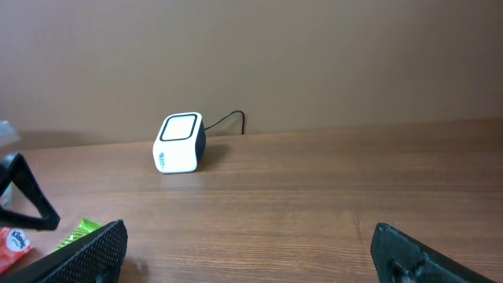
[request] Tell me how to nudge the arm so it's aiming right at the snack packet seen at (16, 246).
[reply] left 0.323 m / down 0.208 m
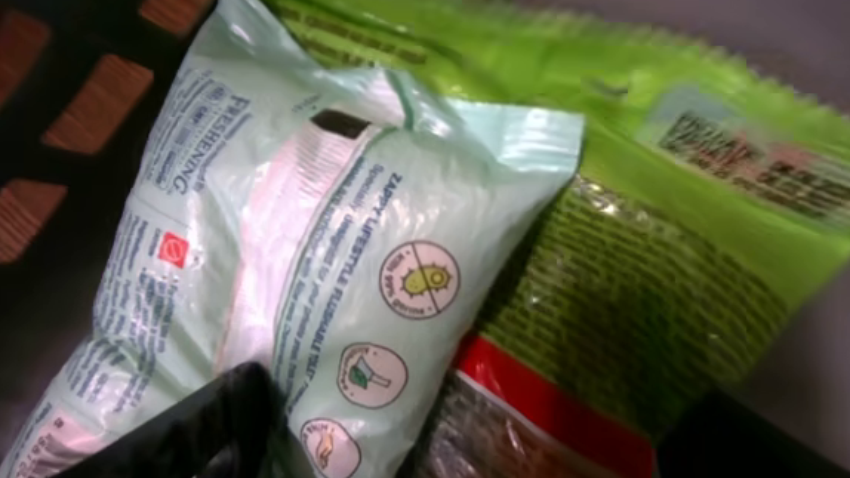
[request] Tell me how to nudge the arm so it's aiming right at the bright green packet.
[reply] right 0.048 m / up 0.025 m
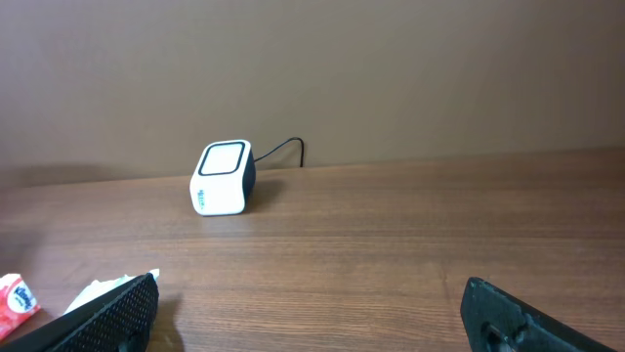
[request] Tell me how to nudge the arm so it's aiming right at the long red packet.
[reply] left 0.323 m / down 0.200 m
